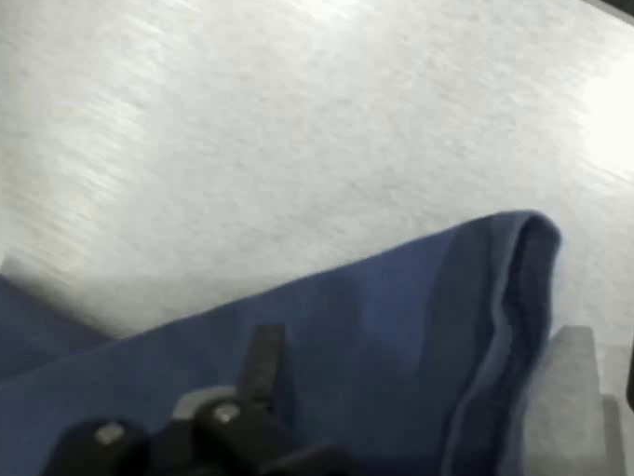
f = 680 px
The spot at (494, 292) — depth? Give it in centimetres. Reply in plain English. The spot at (494, 292) lies at roughly 17 cm from the camera.
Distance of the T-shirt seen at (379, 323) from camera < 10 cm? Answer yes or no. no
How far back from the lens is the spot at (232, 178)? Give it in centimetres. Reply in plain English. From where the picture was taken, the spot at (232, 178) is about 18 cm away.
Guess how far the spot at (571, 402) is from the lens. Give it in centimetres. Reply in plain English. In this image, the depth of the spot at (571, 402) is roughly 17 cm.
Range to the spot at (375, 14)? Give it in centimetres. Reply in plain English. The range from the camera to the spot at (375, 14) is 17 cm.
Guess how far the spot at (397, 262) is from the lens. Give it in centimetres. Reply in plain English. The distance between the camera and the spot at (397, 262) comes out to 17 cm.
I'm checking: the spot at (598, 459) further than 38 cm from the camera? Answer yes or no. no
